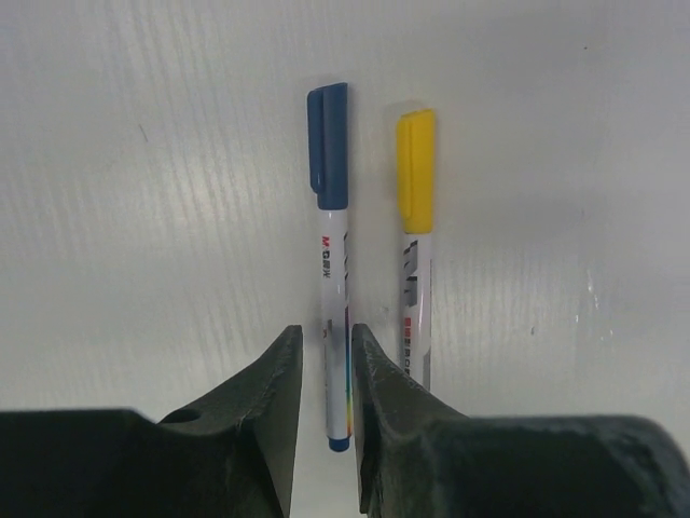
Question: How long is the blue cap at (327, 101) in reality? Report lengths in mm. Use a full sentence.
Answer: Measured end to end, the blue cap at (327, 101) is approximately 39 millimetres.

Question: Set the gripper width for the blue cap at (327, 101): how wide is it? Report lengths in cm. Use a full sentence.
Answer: The blue cap at (327, 101) is roughly 1.2 centimetres across.

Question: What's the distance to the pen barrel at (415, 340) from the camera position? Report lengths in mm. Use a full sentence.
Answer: In camera coordinates, the pen barrel at (415, 340) has a depth of 159 millimetres.

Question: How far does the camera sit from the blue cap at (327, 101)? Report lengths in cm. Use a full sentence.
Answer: The z-distance from the camera to the blue cap at (327, 101) is 13.4 centimetres.

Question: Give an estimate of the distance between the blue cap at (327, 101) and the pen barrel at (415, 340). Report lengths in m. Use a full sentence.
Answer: The pen barrel at (415, 340) lies at a distance from the blue cap at (327, 101) of about 0.091 metres.

